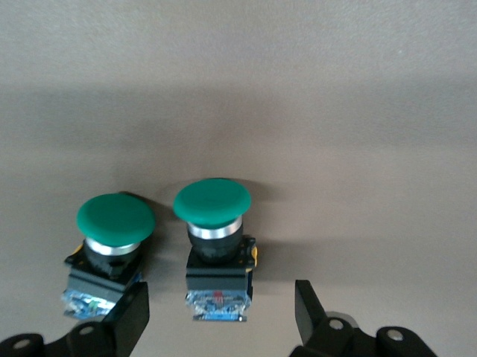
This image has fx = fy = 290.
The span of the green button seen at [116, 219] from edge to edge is 3.8 centimeters.
